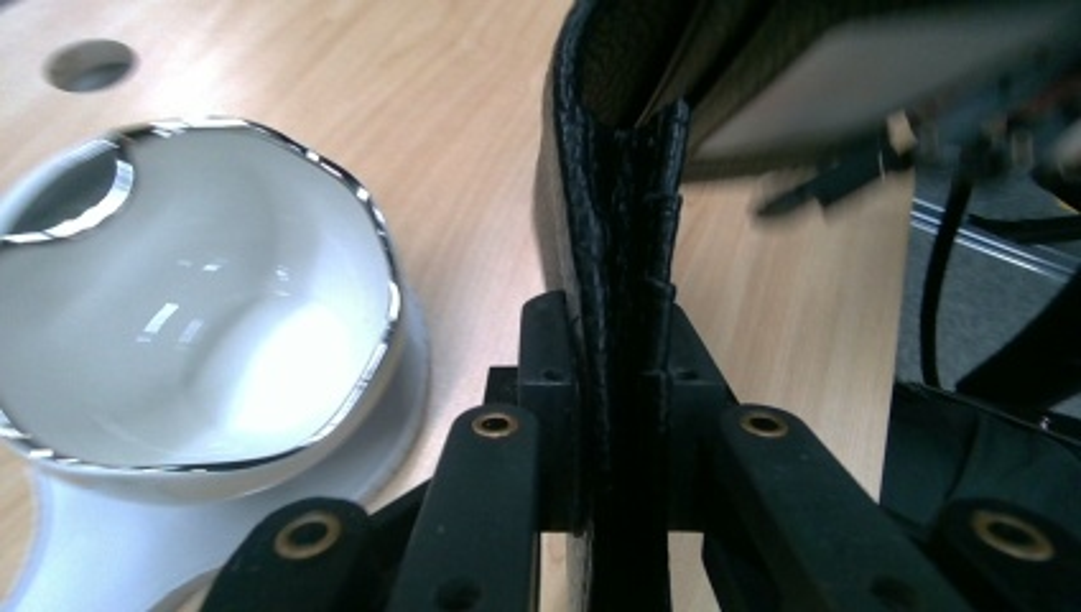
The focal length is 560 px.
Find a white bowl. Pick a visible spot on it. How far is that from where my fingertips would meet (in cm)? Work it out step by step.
Where the fingertips would meet: at (588, 343), depth: about 11.4 cm
White bowl: at (205, 317), depth: about 24.9 cm
Forward = object depth - fingertip depth = 24.9 - 11.4 = 13.5 cm
Right of the fingertips: about -16.2 cm
Down from the fingertips: about -0.2 cm
Distance = sqrt(forward^2 + right^2 + down^2) = sqrt(13.5^2 + (-16.2)^2 + (-0.2)^2) = 21.1 cm
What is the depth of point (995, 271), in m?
1.158
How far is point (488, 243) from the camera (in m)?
0.310
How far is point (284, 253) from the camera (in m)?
0.256
